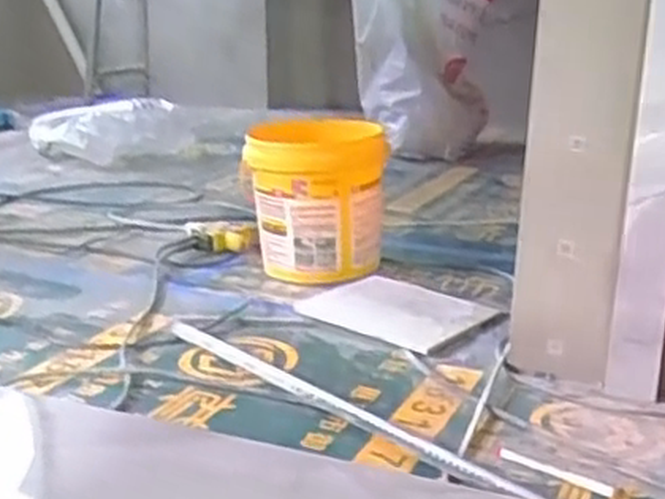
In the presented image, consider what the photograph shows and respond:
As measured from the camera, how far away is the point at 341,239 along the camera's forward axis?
5.119ft

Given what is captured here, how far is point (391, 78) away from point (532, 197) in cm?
159.6

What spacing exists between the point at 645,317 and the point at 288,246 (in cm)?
65.7

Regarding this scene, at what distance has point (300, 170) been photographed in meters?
1.542

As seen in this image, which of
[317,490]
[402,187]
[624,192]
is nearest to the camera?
[317,490]

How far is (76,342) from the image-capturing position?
52.69 inches

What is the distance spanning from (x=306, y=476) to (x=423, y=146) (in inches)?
74.28

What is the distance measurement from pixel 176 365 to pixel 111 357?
3.53 inches

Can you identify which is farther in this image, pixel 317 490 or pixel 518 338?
pixel 518 338

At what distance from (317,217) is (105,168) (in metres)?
1.224

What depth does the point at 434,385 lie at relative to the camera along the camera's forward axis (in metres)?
1.172

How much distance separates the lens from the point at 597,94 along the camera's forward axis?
1139 mm

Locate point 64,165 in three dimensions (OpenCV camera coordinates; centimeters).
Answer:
(-75.1, -23.3, 261.5)

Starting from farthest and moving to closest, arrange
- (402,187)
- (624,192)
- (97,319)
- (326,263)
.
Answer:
(402,187), (326,263), (97,319), (624,192)

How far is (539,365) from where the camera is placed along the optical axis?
1.242 metres

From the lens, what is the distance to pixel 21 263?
171.4 cm

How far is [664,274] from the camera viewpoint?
43.53 inches

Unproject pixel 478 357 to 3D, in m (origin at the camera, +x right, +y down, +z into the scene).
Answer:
(0.203, 0.149, 1.247)

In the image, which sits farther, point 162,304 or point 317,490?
point 162,304

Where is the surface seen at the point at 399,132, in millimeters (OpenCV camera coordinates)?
(194, -337, 2635)

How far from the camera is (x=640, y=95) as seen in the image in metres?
1.144

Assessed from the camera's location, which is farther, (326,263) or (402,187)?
(402,187)

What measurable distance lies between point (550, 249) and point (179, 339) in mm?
546
